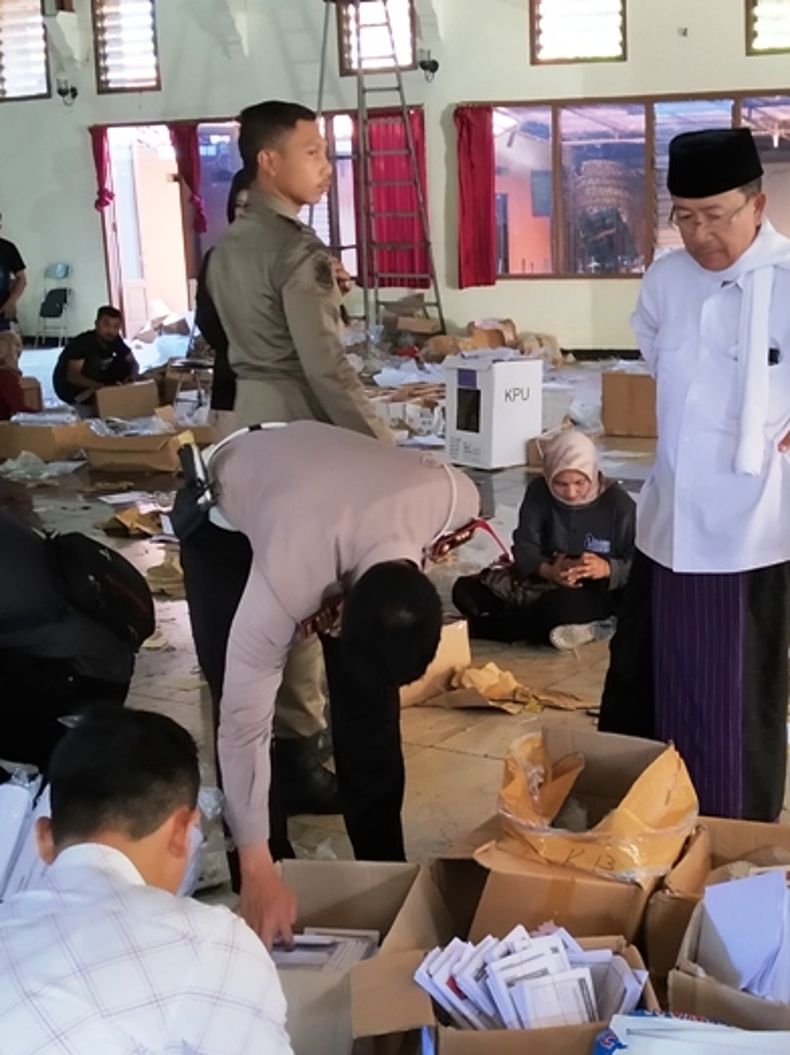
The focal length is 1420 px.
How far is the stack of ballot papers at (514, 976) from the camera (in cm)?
211.9
